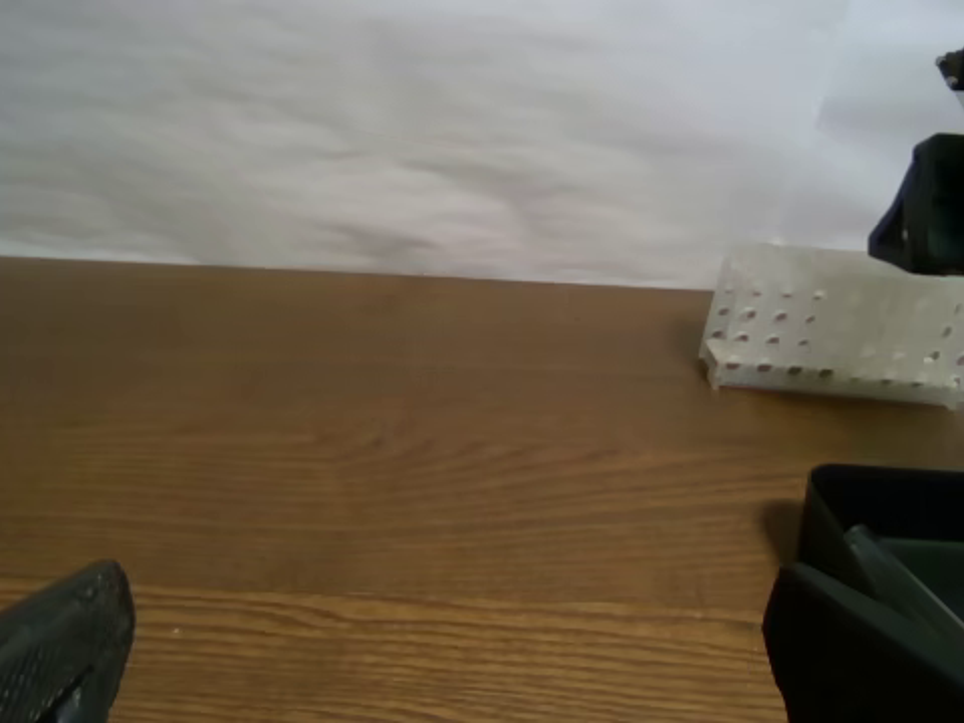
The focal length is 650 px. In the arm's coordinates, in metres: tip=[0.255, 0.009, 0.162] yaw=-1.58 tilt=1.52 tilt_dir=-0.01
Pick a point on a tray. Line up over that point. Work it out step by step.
Tray: pixel (960, 525)
Spot straight below the gripper: below the picture
Gap right in the picture ≈ 0.269 m
Gap up in the picture ≈ 0.193 m
Picture right, in the arm's axes = (cos(yaw), sin(yaw)) = (cos(-1.58), sin(-1.58)) = (-0.009, -1.000)
Picture up, in the arm's axes = (-sin(yaw), cos(yaw)) = (1.000, -0.009)
Move = gap right * picture right + gap up * picture up = 0.269 * (-0.009, -1.000) + 0.193 * (1.000, -0.009) = (0.191, -0.271) m
Goal = tip + move = (0.255, 0.009) + (0.191, -0.271) = (0.446, -0.262) m
Distance to move = sqrt(0.191^2 + (-0.271)^2) = 0.332 m
Already lined up (within 0.02 m)? 0.332 >= 0.02, so no
